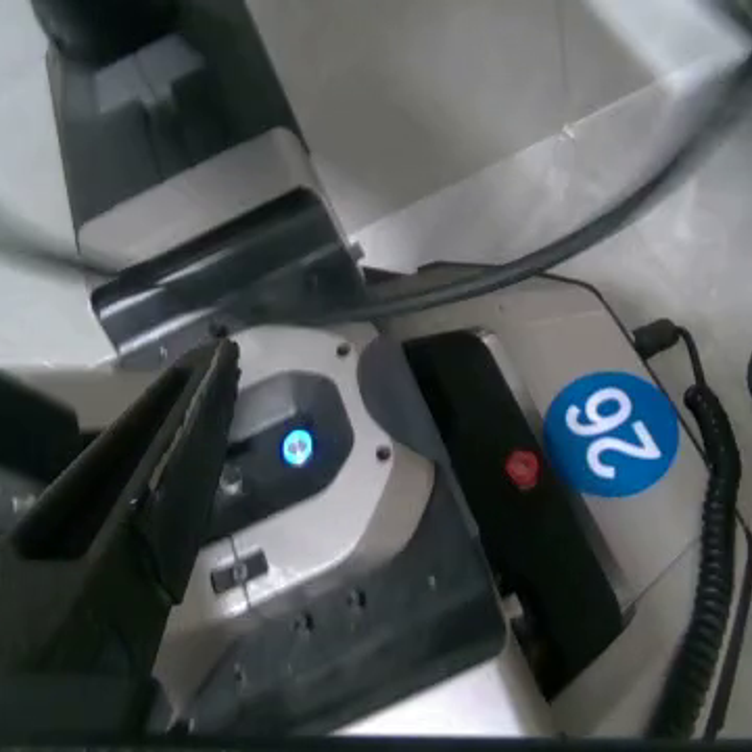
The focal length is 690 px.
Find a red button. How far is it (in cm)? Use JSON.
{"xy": [519, 468], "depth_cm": 50.3}
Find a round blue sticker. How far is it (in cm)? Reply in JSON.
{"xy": [623, 435], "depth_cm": 50.1}
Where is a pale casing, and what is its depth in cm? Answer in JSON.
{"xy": [391, 485], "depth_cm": 30.8}
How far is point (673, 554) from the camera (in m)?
0.465
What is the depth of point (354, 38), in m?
0.715
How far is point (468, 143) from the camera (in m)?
0.893
